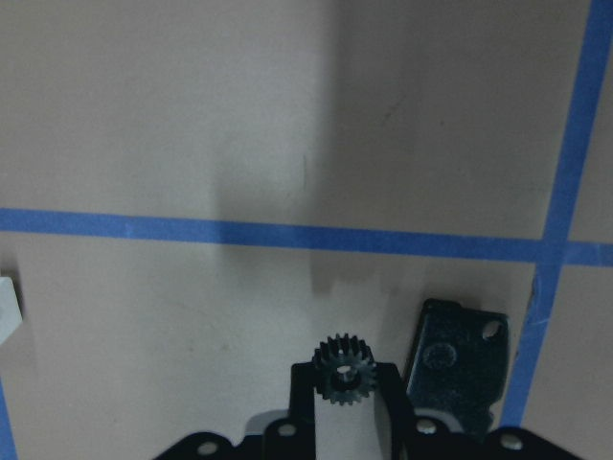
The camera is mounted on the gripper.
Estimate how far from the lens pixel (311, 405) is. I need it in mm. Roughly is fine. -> 127 mm.
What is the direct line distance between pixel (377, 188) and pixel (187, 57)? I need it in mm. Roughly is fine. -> It comes to 85 mm.
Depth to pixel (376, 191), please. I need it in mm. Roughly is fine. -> It's 173 mm away.
